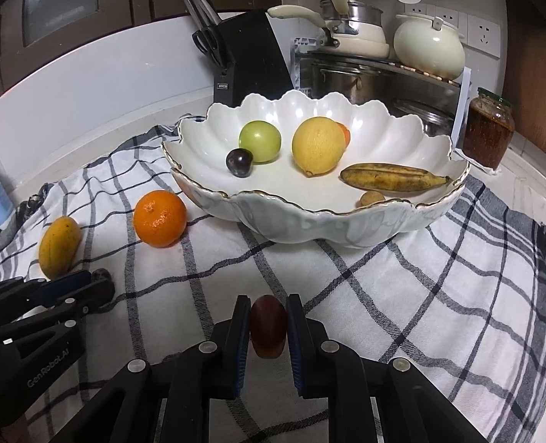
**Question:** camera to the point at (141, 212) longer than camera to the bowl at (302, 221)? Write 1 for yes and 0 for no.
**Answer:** 1

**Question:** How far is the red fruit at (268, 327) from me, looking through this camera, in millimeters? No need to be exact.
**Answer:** 98

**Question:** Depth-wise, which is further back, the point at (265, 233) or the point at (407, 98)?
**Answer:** point at (407, 98)

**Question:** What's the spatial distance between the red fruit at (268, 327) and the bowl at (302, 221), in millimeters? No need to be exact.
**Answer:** 54

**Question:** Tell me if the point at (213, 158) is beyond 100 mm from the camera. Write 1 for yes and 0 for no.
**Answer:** 1

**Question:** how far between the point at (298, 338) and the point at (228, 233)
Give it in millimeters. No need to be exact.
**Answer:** 131

